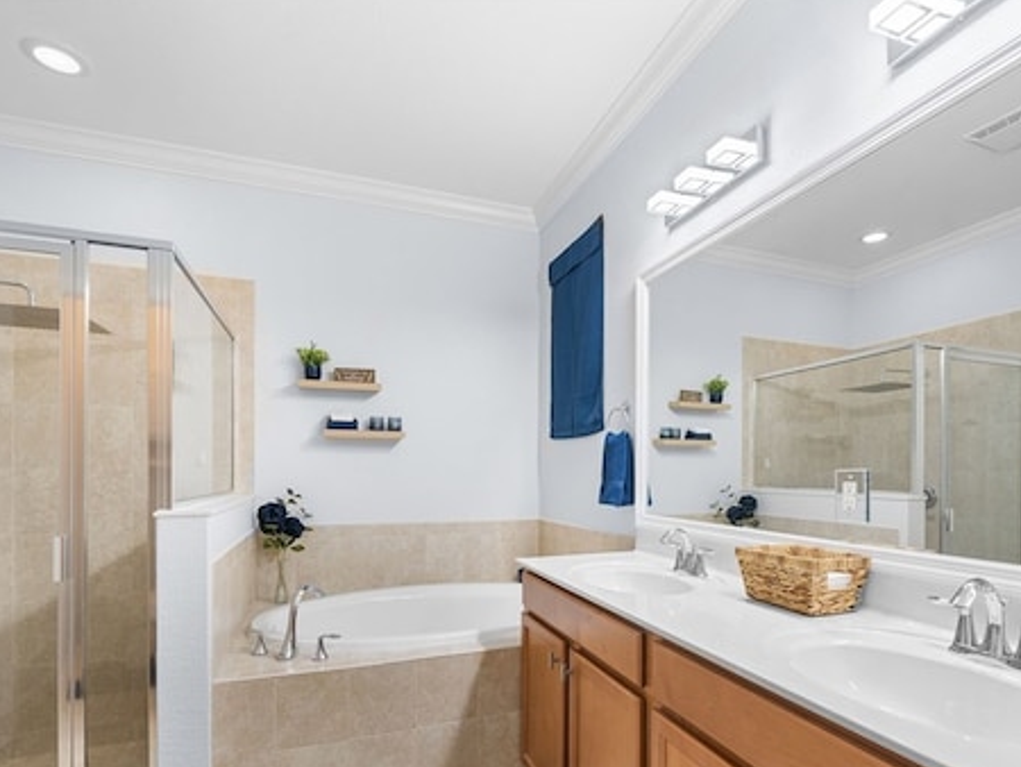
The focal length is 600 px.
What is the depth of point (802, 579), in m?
1.332
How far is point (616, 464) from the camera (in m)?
2.334
